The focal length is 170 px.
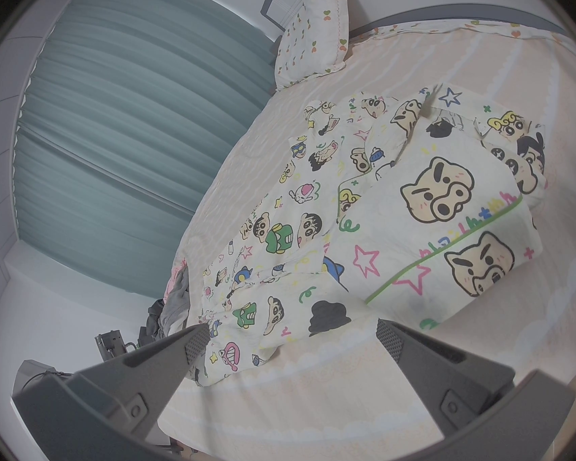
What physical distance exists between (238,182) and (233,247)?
32.9 cm

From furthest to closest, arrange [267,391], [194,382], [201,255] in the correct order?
[201,255] > [194,382] > [267,391]

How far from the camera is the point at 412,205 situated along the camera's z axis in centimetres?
10.4

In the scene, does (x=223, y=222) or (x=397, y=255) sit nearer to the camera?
(x=397, y=255)

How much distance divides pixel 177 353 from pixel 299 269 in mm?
139

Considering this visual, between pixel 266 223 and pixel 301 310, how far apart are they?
18.8 centimetres

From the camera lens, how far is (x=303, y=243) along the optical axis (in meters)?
0.221

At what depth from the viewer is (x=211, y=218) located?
2.485 ft

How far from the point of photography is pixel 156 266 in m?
1.810

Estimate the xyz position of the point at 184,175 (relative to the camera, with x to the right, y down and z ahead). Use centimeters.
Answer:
(-94.2, -50.6, 142.7)

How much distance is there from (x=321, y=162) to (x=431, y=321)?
0.253 m

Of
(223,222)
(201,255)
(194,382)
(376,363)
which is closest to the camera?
(376,363)

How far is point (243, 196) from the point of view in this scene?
0.512 metres

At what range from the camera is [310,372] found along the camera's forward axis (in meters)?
0.144

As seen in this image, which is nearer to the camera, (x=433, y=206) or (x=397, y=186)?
(x=433, y=206)

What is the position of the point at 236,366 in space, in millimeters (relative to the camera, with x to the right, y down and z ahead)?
(-76, 198, 210)

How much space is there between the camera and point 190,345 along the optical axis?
0.067 metres

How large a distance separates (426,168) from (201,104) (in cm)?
164.4

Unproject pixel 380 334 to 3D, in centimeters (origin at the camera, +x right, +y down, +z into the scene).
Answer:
(5.1, 5.6, 7.9)

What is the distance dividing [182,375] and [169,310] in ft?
2.053

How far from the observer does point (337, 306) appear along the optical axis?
0.146 m

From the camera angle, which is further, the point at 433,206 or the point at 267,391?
the point at 267,391

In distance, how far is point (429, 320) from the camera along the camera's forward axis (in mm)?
90
